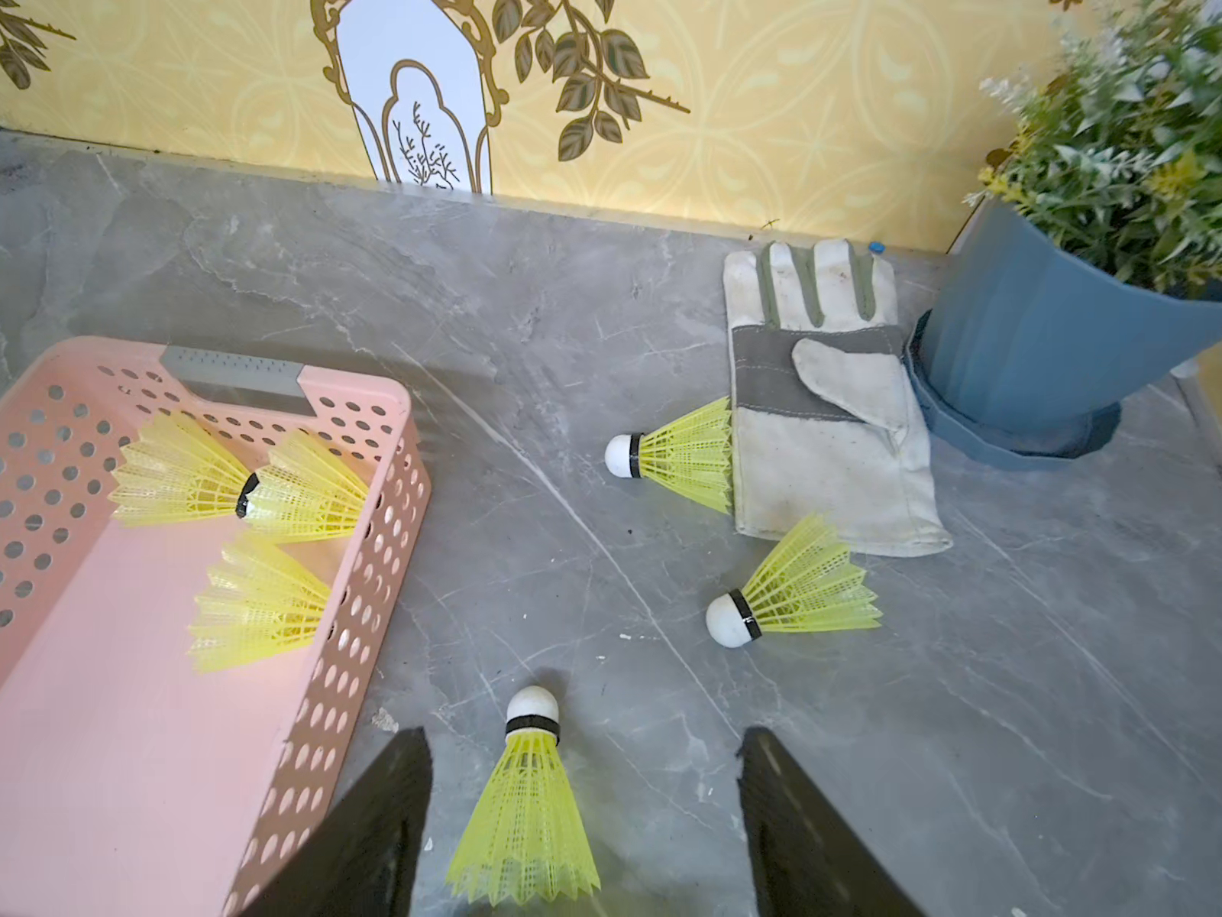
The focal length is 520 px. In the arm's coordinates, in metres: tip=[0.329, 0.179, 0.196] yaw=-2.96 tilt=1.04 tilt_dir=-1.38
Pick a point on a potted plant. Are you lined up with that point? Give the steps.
Potted plant: at (1029, 358)
Spot straight below the gripper: (579, 796)
Gap right in the picture ≈ 0.258 m
Gap up in the picture ≈ 0.203 m
Picture right, in the arm's axes = (cos(yaw), sin(yaw)) = (cos(-2.96), sin(-2.96)) = (-0.984, -0.181)
Picture up, in the arm's axes = (-sin(yaw), cos(yaw)) = (0.181, -0.984)
Move = gap right × picture right + gap up × picture up = 0.258 × (-0.984, -0.181) + 0.203 × (0.181, -0.984) = (-0.217, -0.246) m
Target = tip + move = (0.329, 0.179) + (-0.217, -0.246) = (0.112, -0.067) m
Length of the move = √((-0.217)² + (-0.246)²) = 0.328 m
Lined up (within 0.02 m)? 0.328 ≥ 0.02, so no
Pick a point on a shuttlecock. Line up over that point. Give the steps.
Shuttlecock: at (528, 818)
Spot straight below the gripper: (579, 796)
Gap right in the picture ≈ -0.022 m
Gap up in the picture ≈ -0.009 m
Picture right, in the arm's axes = (cos(yaw), sin(yaw)) = (cos(-2.96), sin(-2.96)) = (-0.984, -0.181)
Picture up, in the arm's axes = (-sin(yaw), cos(yaw)) = (0.181, -0.984)
Move = gap right × picture right + gap up × picture up = -0.022 × (-0.984, -0.181) + (-0.009) × (0.181, -0.984) = (0.020, 0.013) m
Target = tip + move = (0.329, 0.179) + (0.020, 0.013) = (0.349, 0.192) m
Length of the move = √(0.020² + 0.013²) = 0.024 m
Lined up to begin with (within 0.02 m)? 0.024 ≥ 0.02, so no
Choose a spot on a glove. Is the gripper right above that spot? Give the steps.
Glove: at (823, 429)
Spot straight below the gripper: (579, 796)
Gap right in the picture ≈ 0.168 m
Gap up in the picture ≈ 0.207 m
Picture right, in the arm's axes = (cos(yaw), sin(yaw)) = (cos(-2.96), sin(-2.96)) = (-0.984, -0.181)
Picture up, in the arm's axes = (-sin(yaw), cos(yaw)) = (0.181, -0.984)
Move = gap right × picture right + gap up × picture up = 0.168 × (-0.984, -0.181) + 0.207 × (0.181, -0.984) = (-0.128, -0.234) m
Target = tip + move = (0.329, 0.179) + (-0.128, -0.234) = (0.201, -0.055) m
Length of the move = √((-0.128)² + (-0.234)²) = 0.267 m
Lined up (within 0.02 m)? 0.267 ≥ 0.02, so no
